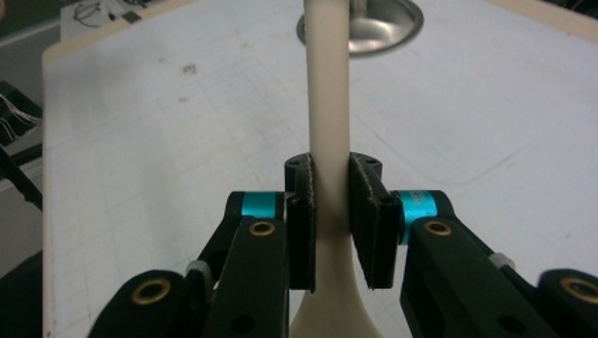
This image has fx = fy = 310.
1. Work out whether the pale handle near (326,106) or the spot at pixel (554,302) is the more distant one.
The pale handle near (326,106), by depth.
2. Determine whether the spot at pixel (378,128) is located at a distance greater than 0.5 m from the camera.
No.
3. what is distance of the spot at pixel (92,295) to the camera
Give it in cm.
About 21.0 cm from the camera.
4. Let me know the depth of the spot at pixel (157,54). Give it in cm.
39.5 cm or so.
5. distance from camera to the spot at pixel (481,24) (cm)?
It's roughly 33.1 cm from the lens.
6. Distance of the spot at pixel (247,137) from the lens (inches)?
Estimated at 11.0 in.
